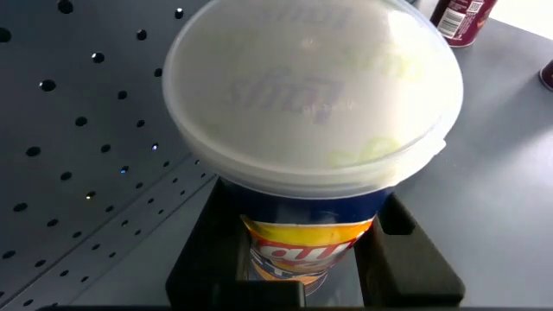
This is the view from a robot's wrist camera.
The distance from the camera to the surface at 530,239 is 24 cm.
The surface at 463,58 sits 38 cm from the camera.
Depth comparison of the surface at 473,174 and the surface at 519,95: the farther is the surface at 519,95.
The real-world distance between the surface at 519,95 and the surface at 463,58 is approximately 8 cm.
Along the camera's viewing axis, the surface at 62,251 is 21 cm out.
